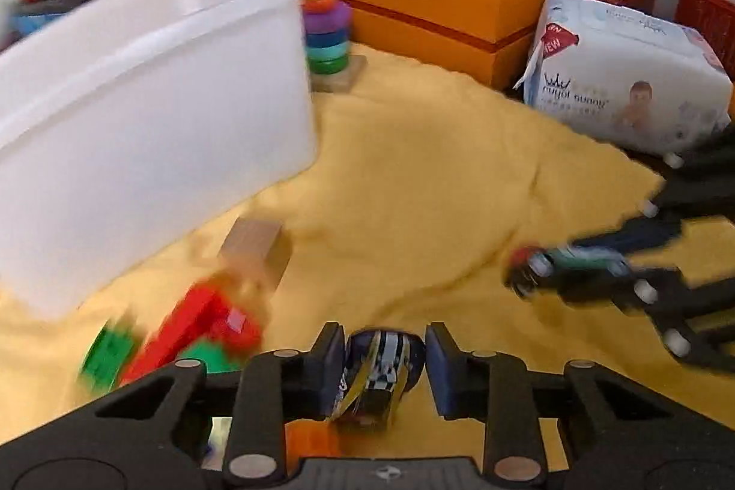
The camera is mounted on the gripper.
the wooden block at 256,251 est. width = 3.9 cm
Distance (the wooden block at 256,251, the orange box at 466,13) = 26.2 cm
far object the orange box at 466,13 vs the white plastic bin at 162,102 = the orange box
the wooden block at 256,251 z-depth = 24.0 cm
